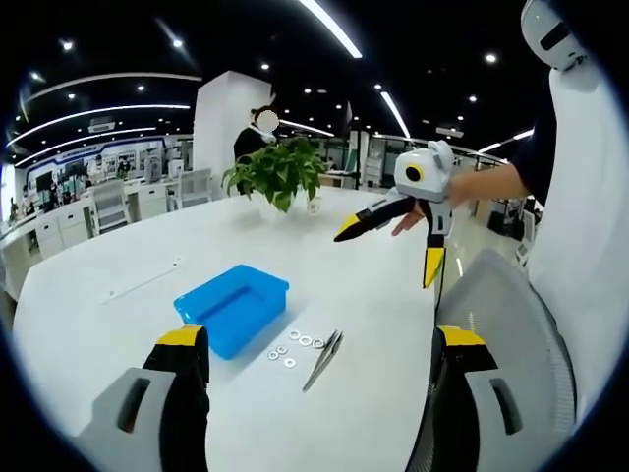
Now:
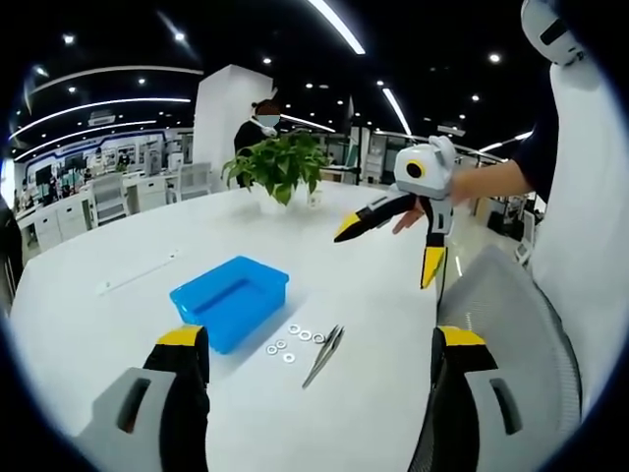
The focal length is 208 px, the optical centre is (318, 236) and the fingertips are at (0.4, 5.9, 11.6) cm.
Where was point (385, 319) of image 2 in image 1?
[384, 323]
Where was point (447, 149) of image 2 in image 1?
[445, 153]
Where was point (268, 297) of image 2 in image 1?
[269, 304]
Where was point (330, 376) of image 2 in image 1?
[331, 380]
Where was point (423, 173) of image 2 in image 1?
[421, 177]
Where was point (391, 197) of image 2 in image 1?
[391, 199]
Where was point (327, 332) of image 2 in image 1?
[327, 337]
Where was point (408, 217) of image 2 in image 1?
[407, 220]
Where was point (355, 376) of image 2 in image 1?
[354, 379]
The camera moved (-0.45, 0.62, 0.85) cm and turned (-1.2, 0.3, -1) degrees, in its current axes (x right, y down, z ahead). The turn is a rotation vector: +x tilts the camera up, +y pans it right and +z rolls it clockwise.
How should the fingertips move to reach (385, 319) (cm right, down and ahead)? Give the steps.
Same point in image 1: (384, 323)
Lens distortion: small
Corrected for the turn = (384, 323) rotated by (1.2, -0.3, 1) degrees = (381, 319)
Shift in x = 381 - 385 = -4 px, too small to triangulate
Depth by eye ≈ 32.0 cm
Right of the camera ≈ 11.3 cm
Down from the camera ≈ 14.0 cm
Offset = (right, down, depth) - fingertips = (11.3, 14.0, 32.0) - (0.4, 5.9, 11.6) = (10.9, 8.1, 20.4) cm
If I closed now, would that point be between the fingertips? no
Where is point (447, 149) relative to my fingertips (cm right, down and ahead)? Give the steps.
Same point in image 1: (445, 153)
Lens distortion: too large to triangulate
Depth by eye ≈ 21.1 cm
Right of the camera ≈ 16.4 cm
Down from the camera ≈ -11.1 cm
Offset = (right, down, depth) - fingertips = (16.4, -11.1, 21.1) - (0.4, 5.9, 11.6) = (16.0, -17.0, 9.5) cm
If I closed now, would that point be between the fingertips? no
